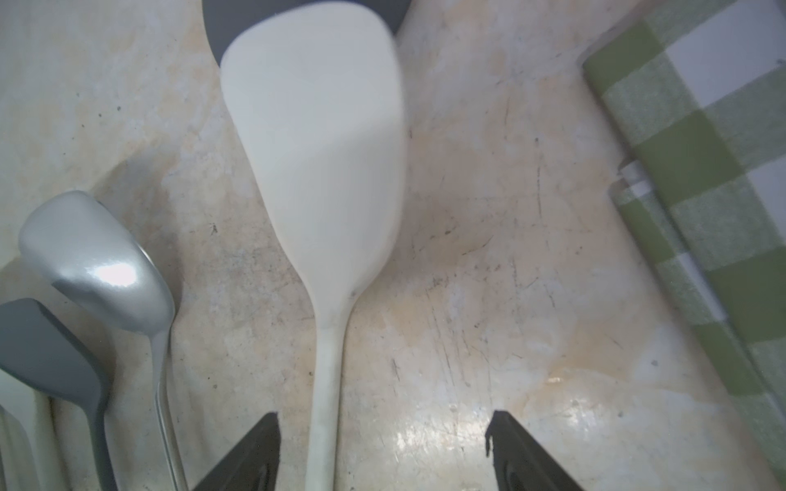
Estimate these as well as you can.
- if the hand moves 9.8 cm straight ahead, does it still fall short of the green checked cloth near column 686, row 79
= No.
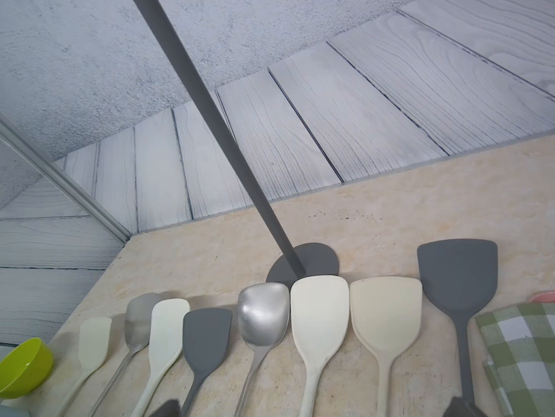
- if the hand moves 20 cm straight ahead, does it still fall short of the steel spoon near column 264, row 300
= Yes.
